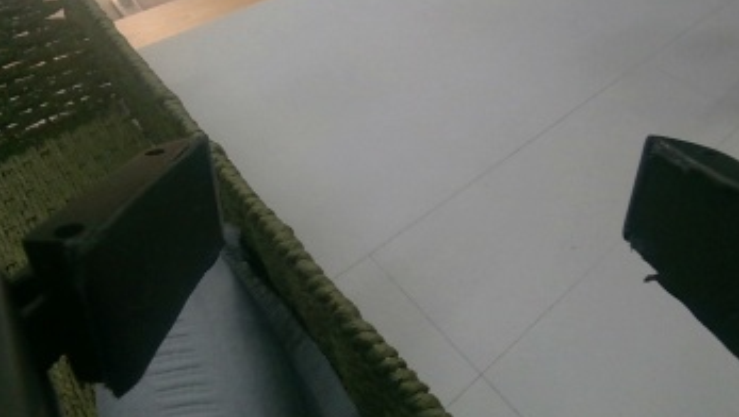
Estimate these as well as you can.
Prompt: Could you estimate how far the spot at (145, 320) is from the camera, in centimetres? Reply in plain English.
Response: About 7.3 centimetres from the camera.

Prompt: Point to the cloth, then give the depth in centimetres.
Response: (226, 381), 15.1 centimetres

